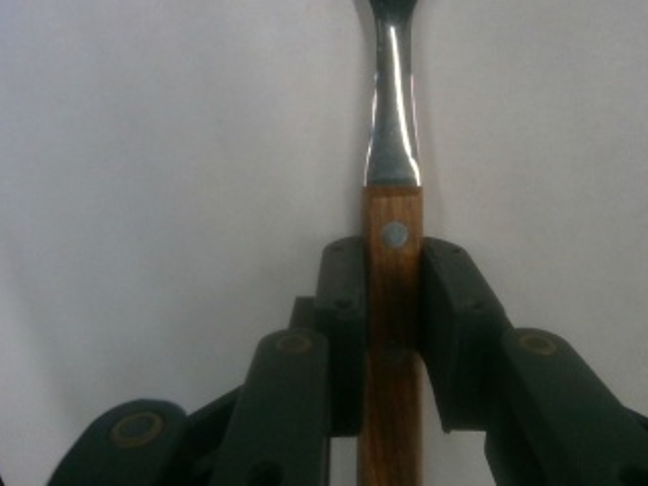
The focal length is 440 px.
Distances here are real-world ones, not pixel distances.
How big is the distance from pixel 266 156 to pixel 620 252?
0.092 metres

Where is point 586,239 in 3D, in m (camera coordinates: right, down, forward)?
(0.066, -0.001, 0.107)

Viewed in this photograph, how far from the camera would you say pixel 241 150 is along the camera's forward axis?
0.354 ft

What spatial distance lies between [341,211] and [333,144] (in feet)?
0.053

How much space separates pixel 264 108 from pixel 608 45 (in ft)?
0.279

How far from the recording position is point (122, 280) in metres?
0.112

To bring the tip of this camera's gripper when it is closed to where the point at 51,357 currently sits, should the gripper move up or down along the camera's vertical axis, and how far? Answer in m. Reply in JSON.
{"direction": "down", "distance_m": 0.022}

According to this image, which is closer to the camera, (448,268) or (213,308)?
(448,268)

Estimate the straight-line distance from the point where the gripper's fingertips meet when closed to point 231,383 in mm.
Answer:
49

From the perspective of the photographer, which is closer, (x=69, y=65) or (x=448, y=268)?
(x=448, y=268)

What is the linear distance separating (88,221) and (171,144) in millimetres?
28

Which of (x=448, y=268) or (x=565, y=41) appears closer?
(x=448, y=268)

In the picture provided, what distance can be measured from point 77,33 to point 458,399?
0.115 metres

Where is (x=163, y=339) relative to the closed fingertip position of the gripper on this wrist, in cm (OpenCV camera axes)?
(-5.6, 1.8, 0.1)

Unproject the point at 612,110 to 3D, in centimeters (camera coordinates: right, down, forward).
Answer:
(7.1, -3.3, 10.4)

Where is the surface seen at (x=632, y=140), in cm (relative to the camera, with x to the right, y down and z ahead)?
(7.7, -2.6, 10.4)

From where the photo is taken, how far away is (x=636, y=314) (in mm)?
108

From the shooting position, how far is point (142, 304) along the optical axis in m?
0.112

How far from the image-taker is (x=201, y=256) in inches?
4.35

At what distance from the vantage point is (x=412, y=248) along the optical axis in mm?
84

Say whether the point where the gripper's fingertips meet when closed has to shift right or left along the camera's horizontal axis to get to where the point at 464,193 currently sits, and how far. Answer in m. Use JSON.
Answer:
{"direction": "right", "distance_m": 0.019}

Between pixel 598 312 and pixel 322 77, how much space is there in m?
0.091

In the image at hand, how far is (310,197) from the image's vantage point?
4.26 inches

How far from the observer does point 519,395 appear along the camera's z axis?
0.186 ft

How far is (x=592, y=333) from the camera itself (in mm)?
109
